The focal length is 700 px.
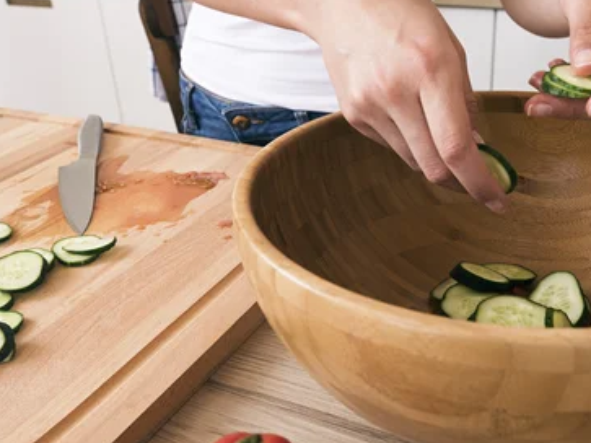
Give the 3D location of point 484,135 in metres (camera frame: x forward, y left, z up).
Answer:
(0.65, -0.18, 0.08)

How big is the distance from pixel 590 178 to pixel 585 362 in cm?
37

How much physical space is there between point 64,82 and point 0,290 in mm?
2037

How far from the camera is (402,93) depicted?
1.42ft

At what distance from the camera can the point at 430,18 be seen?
0.43 meters

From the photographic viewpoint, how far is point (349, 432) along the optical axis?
1.54 ft

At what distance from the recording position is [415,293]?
0.58 m

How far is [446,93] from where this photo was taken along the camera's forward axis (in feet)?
1.40

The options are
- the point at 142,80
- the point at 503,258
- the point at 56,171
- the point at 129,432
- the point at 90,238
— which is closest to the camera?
the point at 129,432

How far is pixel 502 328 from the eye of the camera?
302 millimetres

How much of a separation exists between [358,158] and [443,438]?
31cm

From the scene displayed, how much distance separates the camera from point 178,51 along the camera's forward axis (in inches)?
54.6

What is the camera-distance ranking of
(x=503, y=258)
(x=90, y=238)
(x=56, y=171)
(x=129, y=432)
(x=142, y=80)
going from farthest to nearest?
(x=142, y=80) → (x=56, y=171) → (x=90, y=238) → (x=503, y=258) → (x=129, y=432)

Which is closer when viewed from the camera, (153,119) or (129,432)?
(129,432)

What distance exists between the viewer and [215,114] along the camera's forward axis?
1058 millimetres

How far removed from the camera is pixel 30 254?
691 millimetres

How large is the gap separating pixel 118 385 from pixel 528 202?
1.25 ft

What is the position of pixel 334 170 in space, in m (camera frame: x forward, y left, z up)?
(0.60, -0.03, 0.04)

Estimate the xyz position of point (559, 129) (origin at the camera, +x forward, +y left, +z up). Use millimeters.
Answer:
(637, -244, 85)

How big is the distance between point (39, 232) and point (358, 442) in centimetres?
46

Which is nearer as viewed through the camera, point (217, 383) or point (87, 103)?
point (217, 383)

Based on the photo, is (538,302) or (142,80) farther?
(142,80)

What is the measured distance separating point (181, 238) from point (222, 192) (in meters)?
0.11
